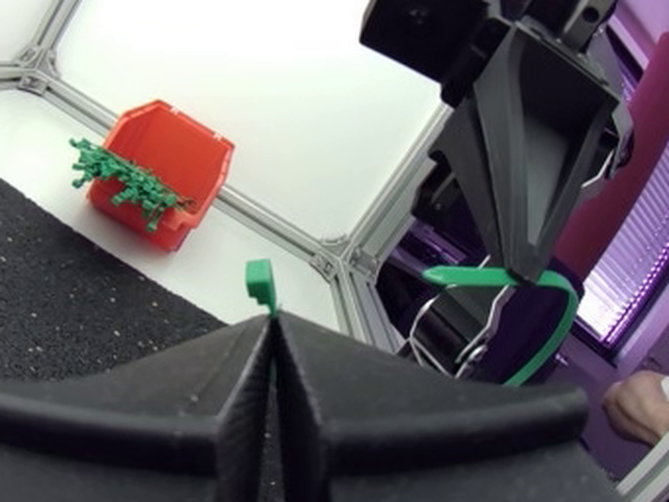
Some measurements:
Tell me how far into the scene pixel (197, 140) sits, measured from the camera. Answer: 643 mm
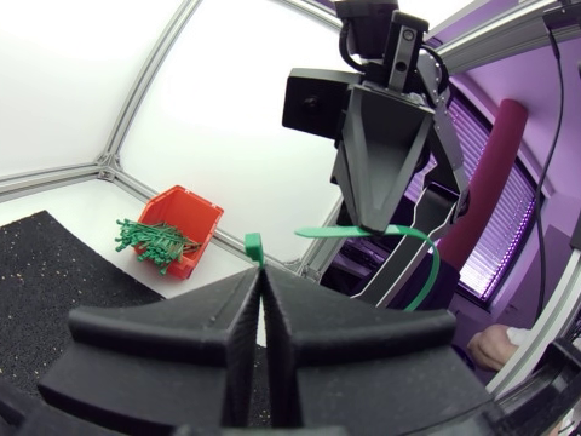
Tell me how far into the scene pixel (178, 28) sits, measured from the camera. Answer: 630 mm
